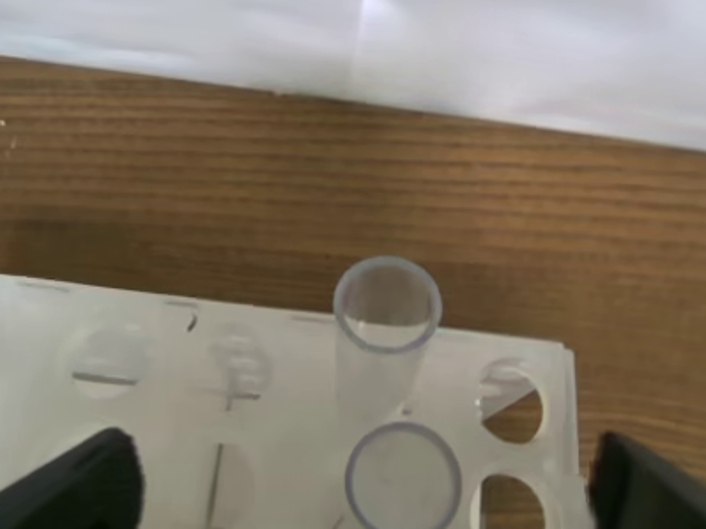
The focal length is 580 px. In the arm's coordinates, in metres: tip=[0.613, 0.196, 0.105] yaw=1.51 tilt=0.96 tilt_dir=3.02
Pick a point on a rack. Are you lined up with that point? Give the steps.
Rack: pixel (156, 409)
Spot straight below the gripper: (354, 485)
Offset right in the picture ≈ -0.042 m
Offset up in the picture ≈ 0.013 m
Picture right, in the arm's axes = (cos(yaw), sin(yaw)) = (cos(1.51), sin(1.51)) = (0.061, 0.998)
Picture up, in the arm's axes = (-sin(yaw), cos(yaw)) = (-0.998, 0.061)
Move = offset right × picture right + offset up × picture up = -0.042 × (0.061, 0.998) + 0.013 × (-0.998, 0.061) = (-0.016, -0.041) m
New position = tip + move = (0.613, 0.196) + (-0.016, -0.041) = (0.597, 0.155) m
Distance to move = √((-0.016)² + (-0.041)²) = 0.044 m
Lined up (within 0.02 m)? 0.044 ≥ 0.02, so no
